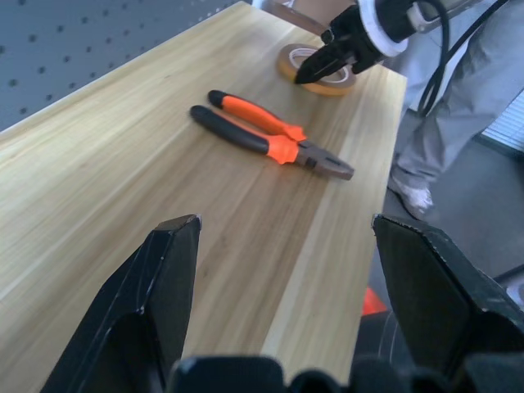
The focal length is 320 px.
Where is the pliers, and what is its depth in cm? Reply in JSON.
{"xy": [288, 145], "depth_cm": 29.9}
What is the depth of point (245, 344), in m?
0.20
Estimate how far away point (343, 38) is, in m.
0.34
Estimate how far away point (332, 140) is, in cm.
35.3
